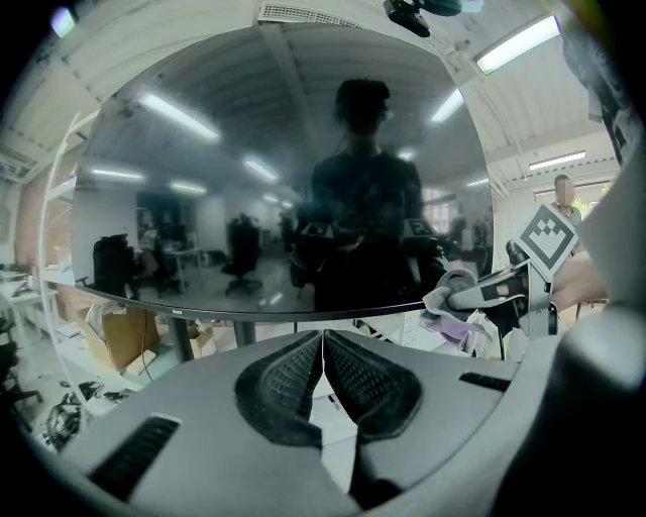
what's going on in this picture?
a wide-angle gripper camera view of a large dark monitor reflecting a person and an office-like room, with a second gripper carrying a checkered marker holding some cloth near the screen's right edge.

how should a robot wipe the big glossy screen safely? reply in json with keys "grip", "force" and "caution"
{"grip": "hold a soft, dry cloth in the gripper and keep the hard jaws off the screen", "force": "light, even pressure", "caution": "don't push hard enough to tip or scratch the screen"}

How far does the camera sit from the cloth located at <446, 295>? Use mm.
183 mm

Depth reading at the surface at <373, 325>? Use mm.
1031 mm

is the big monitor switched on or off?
looks off, just showing reflections

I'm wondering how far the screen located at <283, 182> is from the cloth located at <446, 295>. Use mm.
285 mm

